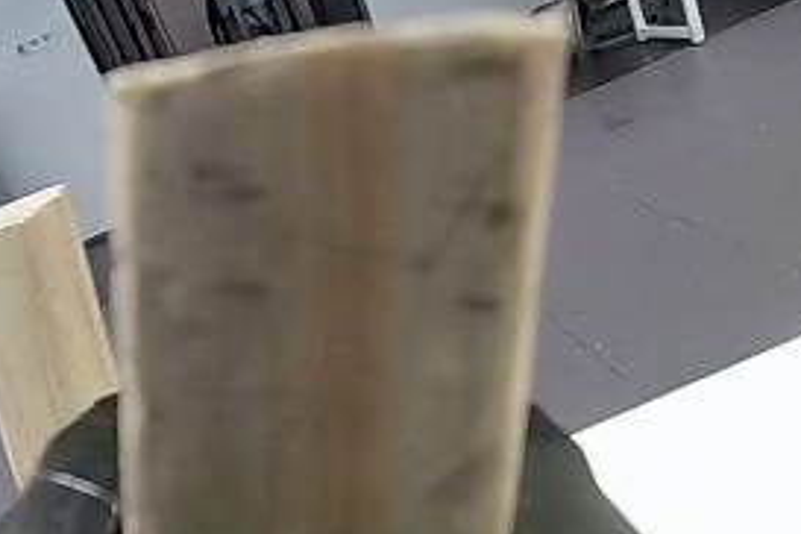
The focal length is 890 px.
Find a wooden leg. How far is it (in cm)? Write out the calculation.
Position in the image: (333, 192)
Endpoints: (127, 506), (511, 506)
Apparent size = 511 - 127 = 384 px
True size ~ 2.5 cm
Depth = focal length * true size / apparent size = 890 * 2.5 / 384 = 5.8 cm
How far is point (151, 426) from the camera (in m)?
0.057
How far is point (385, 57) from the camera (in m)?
0.053
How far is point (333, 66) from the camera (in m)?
0.053
